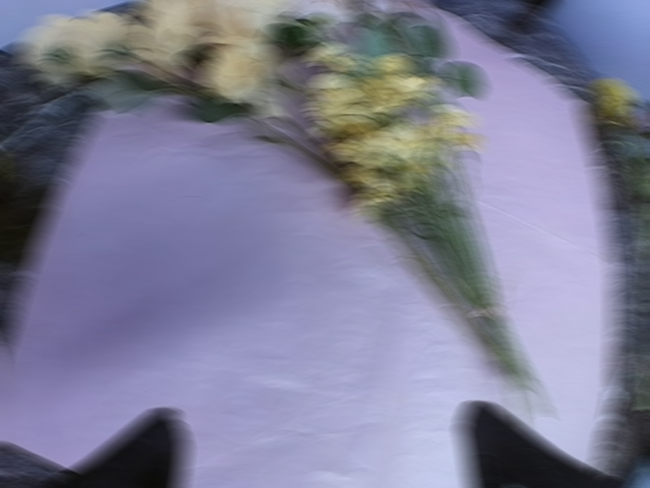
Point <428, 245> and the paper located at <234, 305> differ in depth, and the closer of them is the paper located at <234, 305>.
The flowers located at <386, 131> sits 19.8cm from the camera.
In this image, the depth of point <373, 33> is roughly 25.1cm.
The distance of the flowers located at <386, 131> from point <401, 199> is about 5.1cm.
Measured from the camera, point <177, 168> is 22.0cm away.
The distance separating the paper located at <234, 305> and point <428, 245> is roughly 14.3cm.
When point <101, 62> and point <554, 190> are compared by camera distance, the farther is point <554, 190>.
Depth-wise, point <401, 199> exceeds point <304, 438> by 3.7cm.
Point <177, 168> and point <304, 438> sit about 19.3cm from each other.
